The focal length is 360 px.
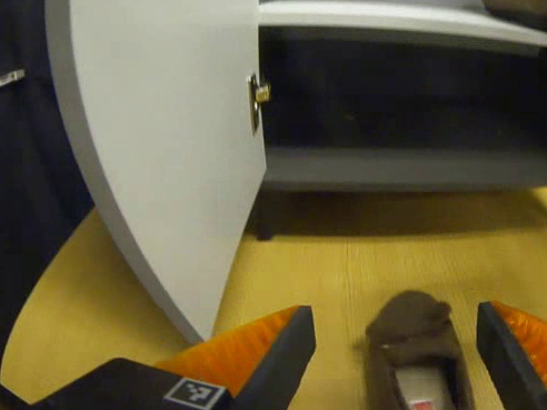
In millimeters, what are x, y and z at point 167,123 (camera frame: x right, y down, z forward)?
(-63, -48, 193)

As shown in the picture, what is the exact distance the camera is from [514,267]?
389 mm

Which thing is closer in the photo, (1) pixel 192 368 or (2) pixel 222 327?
(1) pixel 192 368

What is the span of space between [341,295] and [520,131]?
15.75 inches

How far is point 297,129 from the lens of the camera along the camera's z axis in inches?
20.22

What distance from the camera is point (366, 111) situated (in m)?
0.55

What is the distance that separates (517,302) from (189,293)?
0.36 m

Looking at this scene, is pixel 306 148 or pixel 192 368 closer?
pixel 192 368

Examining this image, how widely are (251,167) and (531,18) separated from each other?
1.160 feet

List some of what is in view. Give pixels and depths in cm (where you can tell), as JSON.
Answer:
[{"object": "open shoe cabinet", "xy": [396, 28]}, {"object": "yellow floor", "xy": [374, 256], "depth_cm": 45.9}]

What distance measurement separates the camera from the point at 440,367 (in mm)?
274

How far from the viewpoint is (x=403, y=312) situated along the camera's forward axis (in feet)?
1.07

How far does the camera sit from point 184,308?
0.22 metres

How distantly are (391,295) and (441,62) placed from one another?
0.46 meters

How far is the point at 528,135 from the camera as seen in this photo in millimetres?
438

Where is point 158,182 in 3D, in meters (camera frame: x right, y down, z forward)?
(-0.065, -0.011, 0.191)

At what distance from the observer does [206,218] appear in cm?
26.1

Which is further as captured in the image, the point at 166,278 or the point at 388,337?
the point at 388,337
